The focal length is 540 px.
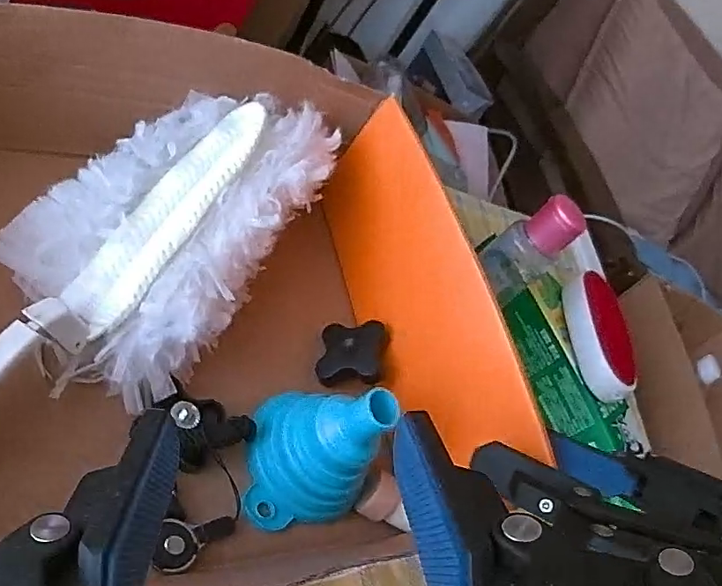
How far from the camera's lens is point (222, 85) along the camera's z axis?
0.915 feet

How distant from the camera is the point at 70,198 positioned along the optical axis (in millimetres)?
215

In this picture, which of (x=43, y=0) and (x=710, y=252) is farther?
(x=710, y=252)

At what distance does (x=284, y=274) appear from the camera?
0.316 metres

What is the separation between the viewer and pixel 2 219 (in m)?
0.235

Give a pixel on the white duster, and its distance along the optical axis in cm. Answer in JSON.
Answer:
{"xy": [174, 213], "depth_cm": 23.8}

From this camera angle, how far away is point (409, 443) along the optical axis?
109 mm

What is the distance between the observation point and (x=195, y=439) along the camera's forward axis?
0.218 meters

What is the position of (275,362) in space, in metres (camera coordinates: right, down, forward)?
(-0.044, 0.036, 0.279)

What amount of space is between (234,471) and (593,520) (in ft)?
0.512

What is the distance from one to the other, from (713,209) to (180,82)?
154.1 cm

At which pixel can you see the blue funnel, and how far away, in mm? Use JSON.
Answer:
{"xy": [320, 460], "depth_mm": 215}

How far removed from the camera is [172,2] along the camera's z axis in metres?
0.528

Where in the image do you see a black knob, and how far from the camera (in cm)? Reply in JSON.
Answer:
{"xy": [353, 350], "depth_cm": 28.7}

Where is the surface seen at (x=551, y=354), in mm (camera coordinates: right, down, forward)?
(136, 43, 368)

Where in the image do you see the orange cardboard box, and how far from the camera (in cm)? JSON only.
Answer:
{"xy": [390, 248], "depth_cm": 31.0}

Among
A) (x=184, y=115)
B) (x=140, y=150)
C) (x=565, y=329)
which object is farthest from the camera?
(x=565, y=329)

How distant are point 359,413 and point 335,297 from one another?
129 millimetres

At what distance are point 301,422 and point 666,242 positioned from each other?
1.292m

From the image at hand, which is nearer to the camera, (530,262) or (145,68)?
(145,68)

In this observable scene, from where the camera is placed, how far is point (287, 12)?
68.2cm
